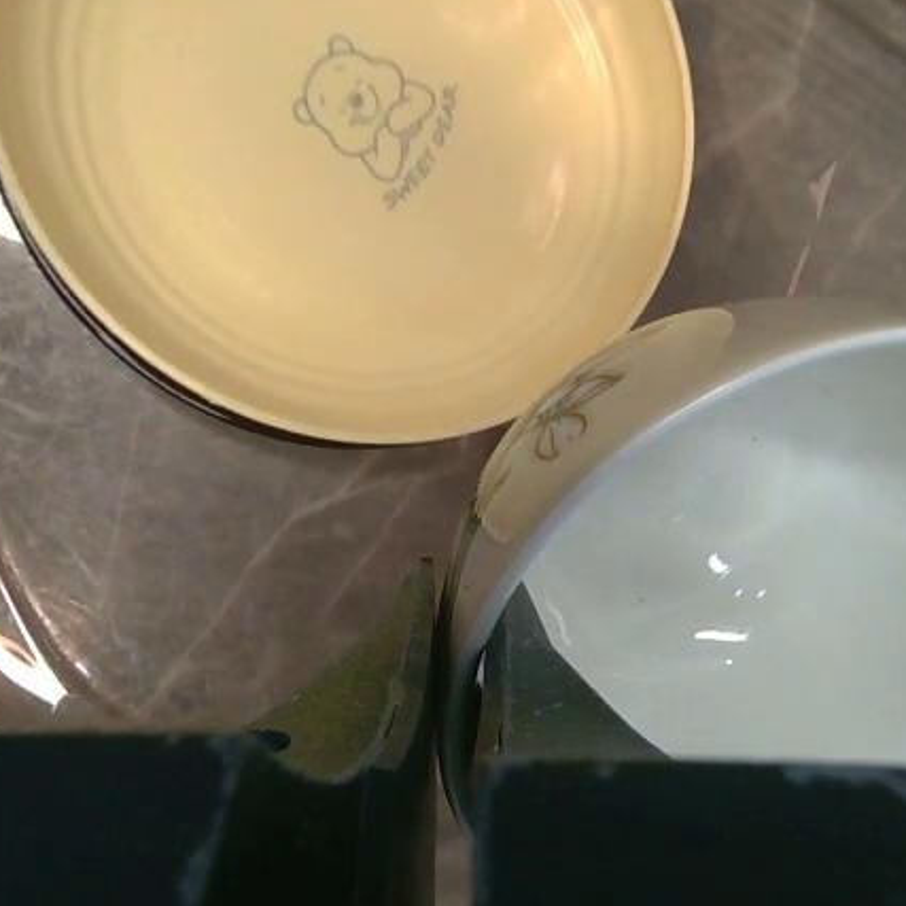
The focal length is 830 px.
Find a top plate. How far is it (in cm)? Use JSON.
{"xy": [357, 202], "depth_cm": 25.0}
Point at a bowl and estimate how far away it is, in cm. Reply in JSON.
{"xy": [815, 531], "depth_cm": 17.1}
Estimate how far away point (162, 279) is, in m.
0.225
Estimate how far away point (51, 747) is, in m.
0.034
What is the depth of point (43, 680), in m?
0.269
